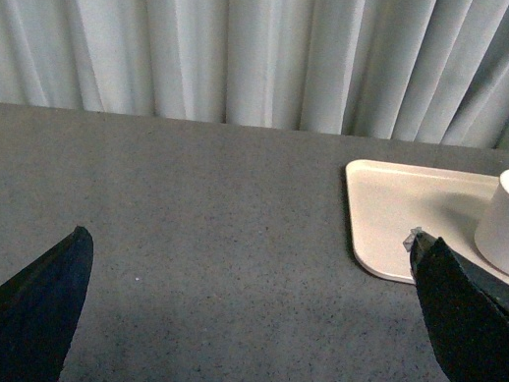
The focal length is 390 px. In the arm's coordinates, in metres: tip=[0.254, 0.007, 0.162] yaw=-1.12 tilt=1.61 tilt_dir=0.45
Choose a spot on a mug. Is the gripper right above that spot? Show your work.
Mug: at (508, 224)
Spot straight below the gripper: below the image
Offset right in the image ≈ 0.286 m
Offset up in the image ≈ 0.224 m
Image right, in the arm's axes = (cos(yaw), sin(yaw)) = (cos(-1.12), sin(-1.12)) = (0.436, -0.900)
Image up, in the arm's axes = (-sin(yaw), cos(yaw)) = (0.900, 0.436)
Move = offset right × image right + offset up × image up = 0.286 × (0.436, -0.900) + 0.224 × (0.900, 0.436) = (0.326, -0.160) m
Goal = tip + move = (0.254, 0.007) + (0.326, -0.160) = (0.580, -0.153) m
Distance to move = √(0.326² + (-0.160)²) = 0.363 m
Lined up (within 0.02 m)? 0.363 ≥ 0.02, so no
